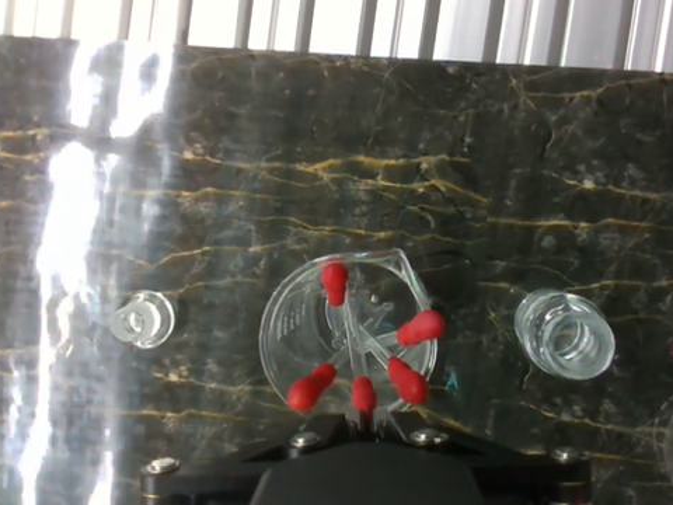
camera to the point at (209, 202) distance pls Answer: 42.0 cm
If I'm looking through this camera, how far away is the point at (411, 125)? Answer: 39.9 cm
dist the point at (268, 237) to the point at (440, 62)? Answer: 15.7 cm
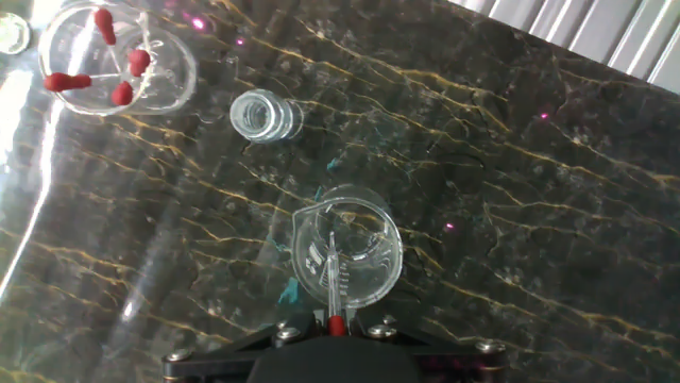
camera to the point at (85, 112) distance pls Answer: 36.9 cm
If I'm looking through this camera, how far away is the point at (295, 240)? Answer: 36.8 cm
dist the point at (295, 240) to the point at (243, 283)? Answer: 14.3 cm
